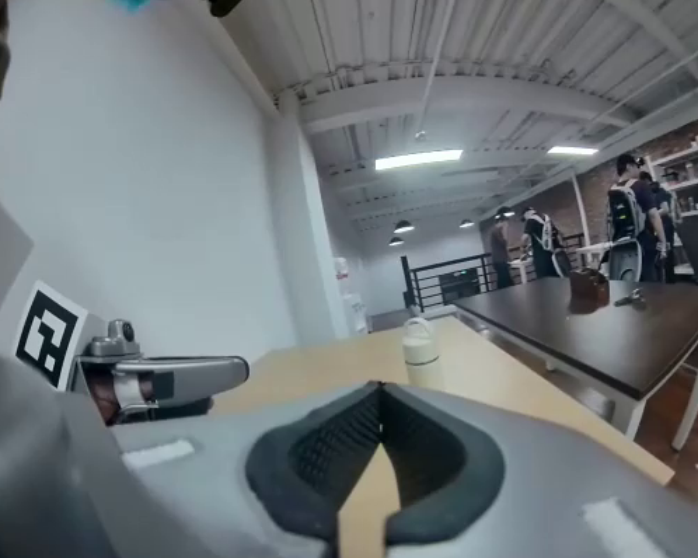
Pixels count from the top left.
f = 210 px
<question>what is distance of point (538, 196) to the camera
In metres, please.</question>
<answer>The camera is 3.689 m from point (538, 196).</answer>
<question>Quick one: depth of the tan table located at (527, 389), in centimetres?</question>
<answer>It's roughly 32.2 cm from the lens.</answer>
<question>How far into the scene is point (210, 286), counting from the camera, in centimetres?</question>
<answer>Around 82.3 cm.</answer>
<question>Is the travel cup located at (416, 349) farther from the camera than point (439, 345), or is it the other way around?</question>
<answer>Point (439, 345), by depth.</answer>
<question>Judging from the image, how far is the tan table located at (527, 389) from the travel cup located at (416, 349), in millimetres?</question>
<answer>I get 294 mm.</answer>
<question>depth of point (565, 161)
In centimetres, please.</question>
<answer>The camera is 265.3 cm from point (565, 161).</answer>
